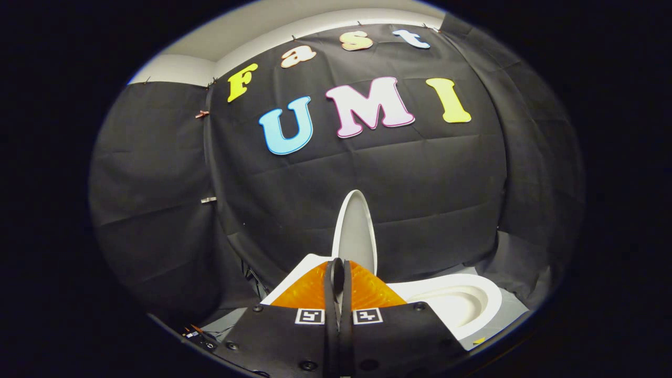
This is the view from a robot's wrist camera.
How far away does the spot at pixel 223,132 sit from the point where this was shot (centimetres)? Reply in plain English.
Answer:
The spot at pixel 223,132 lies at roughly 86.4 centimeters from the camera.
Farther one, the spot at pixel 211,127 or the spot at pixel 333,91? Reply in plain English.
Answer:
Comparing the spot at pixel 211,127 with the spot at pixel 333,91, the object at greater depth is the spot at pixel 211,127.
Using depth, how far is the spot at pixel 219,234 from the spot at pixel 348,145 (centimetres)? Reply in plain English.
Answer:
The spot at pixel 348,145 lies at a distance from the spot at pixel 219,234 of about 103.6 centimeters.
